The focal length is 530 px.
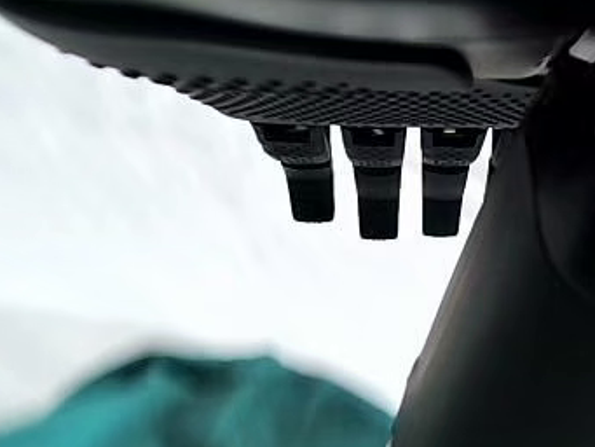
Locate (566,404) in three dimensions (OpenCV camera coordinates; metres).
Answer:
(0.032, 0.022, 0.059)

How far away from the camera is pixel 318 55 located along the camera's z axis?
6.1 cm

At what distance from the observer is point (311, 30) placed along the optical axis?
5.7 cm

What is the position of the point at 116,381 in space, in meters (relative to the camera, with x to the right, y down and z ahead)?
(-0.062, 0.056, 0.209)

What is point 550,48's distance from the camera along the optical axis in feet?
0.181

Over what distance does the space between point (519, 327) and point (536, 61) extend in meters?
0.032

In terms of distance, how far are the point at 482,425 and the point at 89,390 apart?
16.7 centimetres

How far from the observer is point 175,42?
0.063 metres

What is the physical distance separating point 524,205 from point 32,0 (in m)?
0.056

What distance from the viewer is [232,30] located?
5.9 cm

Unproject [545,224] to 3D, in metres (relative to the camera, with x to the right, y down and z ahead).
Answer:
(0.027, 0.000, 0.055)

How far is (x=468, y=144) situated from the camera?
120 millimetres

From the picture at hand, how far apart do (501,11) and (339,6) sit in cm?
1.6

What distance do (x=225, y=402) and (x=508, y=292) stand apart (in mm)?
177

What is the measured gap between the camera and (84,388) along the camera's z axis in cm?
20.5

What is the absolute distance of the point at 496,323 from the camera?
0.209 feet

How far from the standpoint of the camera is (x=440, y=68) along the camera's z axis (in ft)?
0.202

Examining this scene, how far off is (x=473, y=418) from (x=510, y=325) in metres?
0.016
